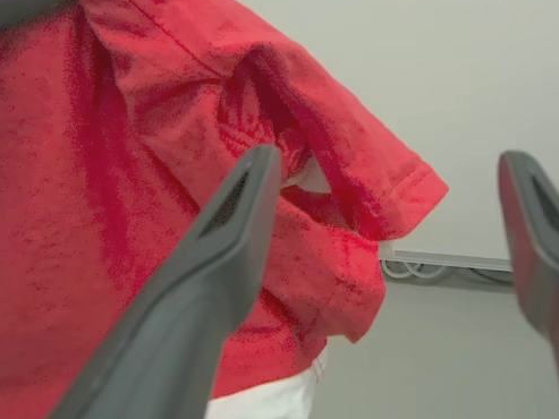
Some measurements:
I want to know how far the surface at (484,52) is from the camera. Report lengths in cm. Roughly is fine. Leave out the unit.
58

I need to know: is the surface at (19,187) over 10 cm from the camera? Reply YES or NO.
YES

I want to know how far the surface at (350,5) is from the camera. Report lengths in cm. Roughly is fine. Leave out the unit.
61

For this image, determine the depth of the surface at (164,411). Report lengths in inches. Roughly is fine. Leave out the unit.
3

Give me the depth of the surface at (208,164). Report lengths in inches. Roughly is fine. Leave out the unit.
7

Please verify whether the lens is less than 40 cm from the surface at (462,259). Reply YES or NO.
NO

